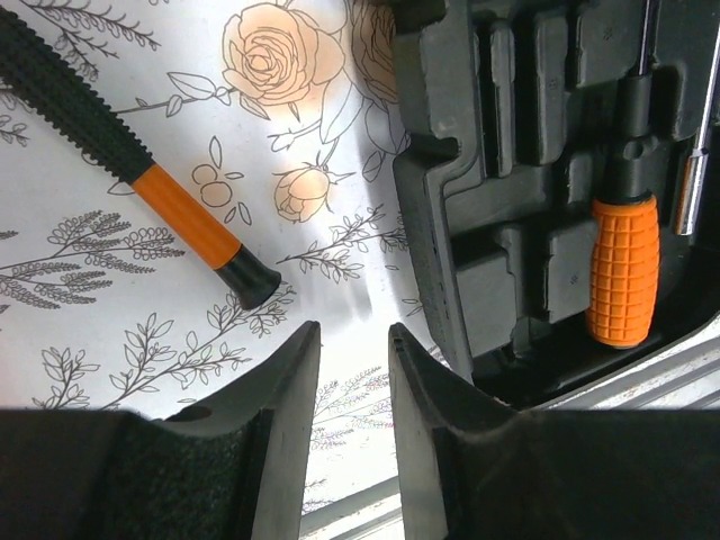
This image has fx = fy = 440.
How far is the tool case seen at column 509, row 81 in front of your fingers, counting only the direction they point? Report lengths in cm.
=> 3.7
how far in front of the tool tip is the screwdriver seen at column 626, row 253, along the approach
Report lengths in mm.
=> 26
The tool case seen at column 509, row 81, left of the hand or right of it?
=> right
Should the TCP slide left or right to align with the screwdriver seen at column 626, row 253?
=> right
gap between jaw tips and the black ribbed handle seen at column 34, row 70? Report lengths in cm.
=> 10.9
